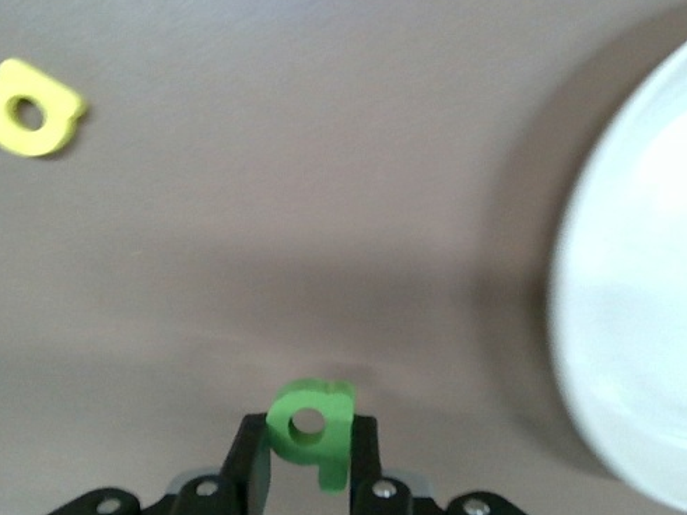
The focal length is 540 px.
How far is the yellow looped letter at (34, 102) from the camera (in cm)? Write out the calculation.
Real span ~ 2.7 cm
Edge pixels: (6, 152), (50, 75)
Span in the image = sqrt((50 - 6)**2 + (152 - 75)**2) = 89 px
Distance = focal length * real span / span in the image = 540 * 2.7 / 89 = 16.4 cm
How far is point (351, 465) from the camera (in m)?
0.131
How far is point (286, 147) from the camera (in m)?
0.182
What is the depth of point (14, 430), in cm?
19.2
